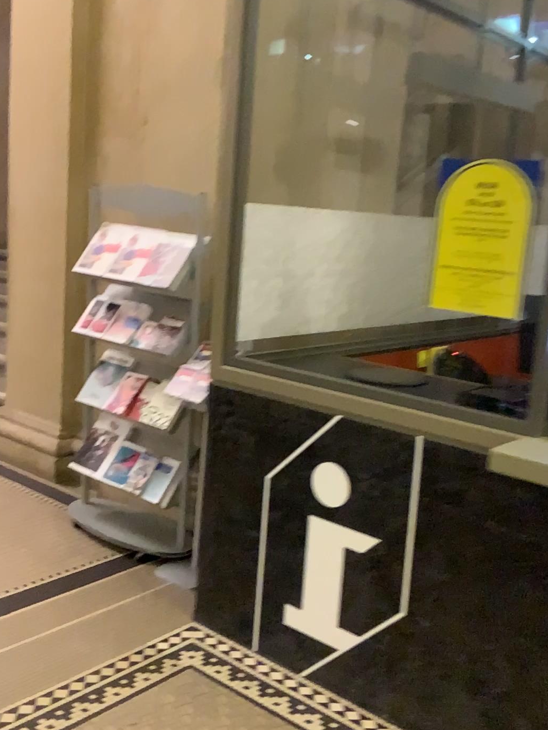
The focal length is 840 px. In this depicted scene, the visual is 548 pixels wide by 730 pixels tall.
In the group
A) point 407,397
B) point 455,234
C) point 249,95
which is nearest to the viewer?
point 455,234

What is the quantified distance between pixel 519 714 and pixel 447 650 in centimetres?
25

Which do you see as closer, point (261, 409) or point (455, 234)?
point (455, 234)

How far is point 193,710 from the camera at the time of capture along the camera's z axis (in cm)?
261

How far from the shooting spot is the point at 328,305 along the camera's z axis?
3.50 metres

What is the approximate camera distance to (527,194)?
228 cm

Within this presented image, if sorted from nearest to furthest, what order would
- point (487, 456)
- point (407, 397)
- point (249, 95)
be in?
point (487, 456) → point (407, 397) → point (249, 95)

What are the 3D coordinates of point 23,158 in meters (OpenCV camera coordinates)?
(-1.37, -1.12, 4.57)

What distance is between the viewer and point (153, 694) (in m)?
2.67

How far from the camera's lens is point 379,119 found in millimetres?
3795

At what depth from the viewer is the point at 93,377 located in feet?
12.8

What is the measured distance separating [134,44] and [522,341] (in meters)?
2.71

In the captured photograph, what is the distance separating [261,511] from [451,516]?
2.38 feet

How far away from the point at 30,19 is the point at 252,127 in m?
1.65

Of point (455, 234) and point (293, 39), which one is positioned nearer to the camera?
point (455, 234)

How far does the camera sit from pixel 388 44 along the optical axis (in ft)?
12.2

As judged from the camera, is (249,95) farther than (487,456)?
Yes

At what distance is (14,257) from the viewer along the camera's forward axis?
462 cm

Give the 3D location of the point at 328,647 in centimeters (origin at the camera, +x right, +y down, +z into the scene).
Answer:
(18, 92, 277)

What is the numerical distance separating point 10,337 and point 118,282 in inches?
53.1

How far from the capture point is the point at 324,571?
276 centimetres

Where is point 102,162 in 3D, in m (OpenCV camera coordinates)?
(-0.90, -1.06, 4.39)

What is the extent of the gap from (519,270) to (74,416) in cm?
286
